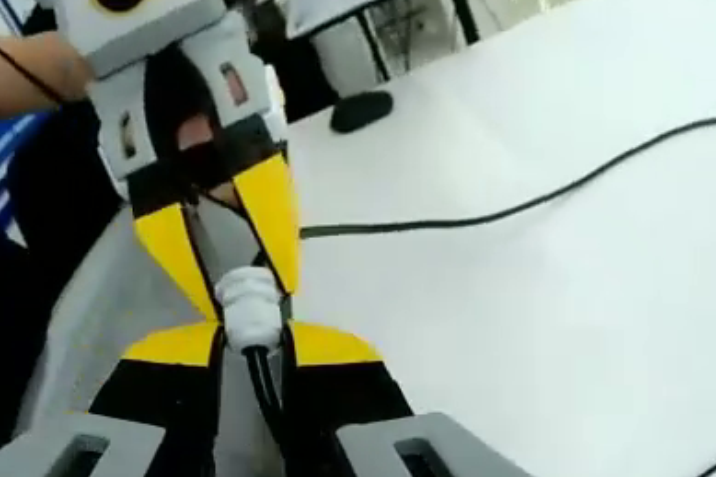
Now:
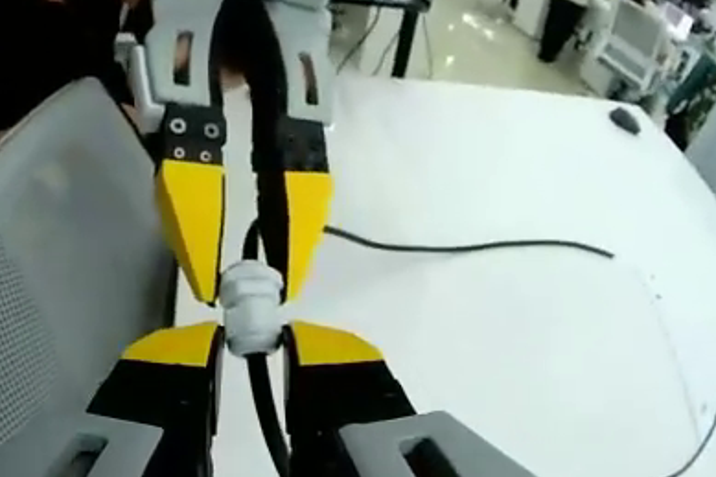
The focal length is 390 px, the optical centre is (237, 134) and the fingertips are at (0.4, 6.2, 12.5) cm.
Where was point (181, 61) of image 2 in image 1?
[129, 137]
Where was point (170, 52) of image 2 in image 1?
[117, 136]
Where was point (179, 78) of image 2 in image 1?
[130, 151]
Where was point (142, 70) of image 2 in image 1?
[105, 162]
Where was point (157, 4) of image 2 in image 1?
[97, 107]
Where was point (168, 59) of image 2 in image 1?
[117, 143]
